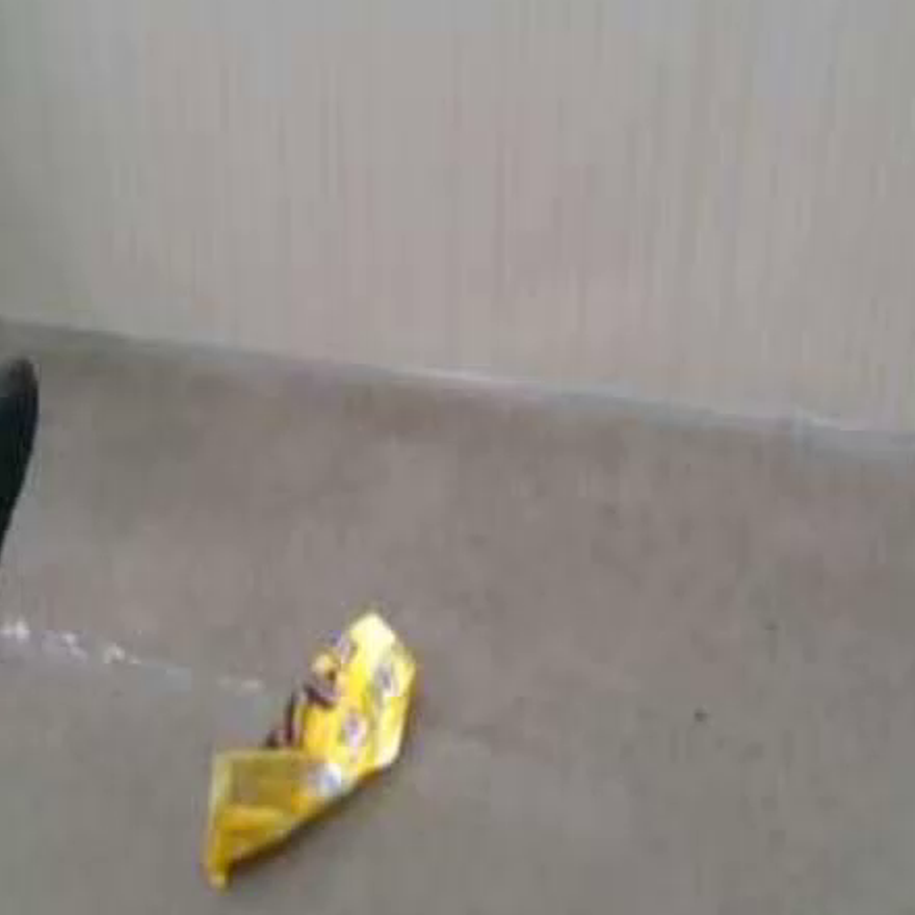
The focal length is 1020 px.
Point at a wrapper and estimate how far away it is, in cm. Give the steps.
Pixel: (312, 751)
Edges: (203, 860), (412, 652)
Size in the image = √((412 − 203)² + (860 − 652)²) = 295 px
True size ≈ 18.9 cm
Distance from the camera = focal length × true size ÷ size in the image = 1020 × 18.9 ÷ 295 = 65.3 cm
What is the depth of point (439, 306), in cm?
113.4
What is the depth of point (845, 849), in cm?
65.4
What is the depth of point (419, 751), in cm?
72.4
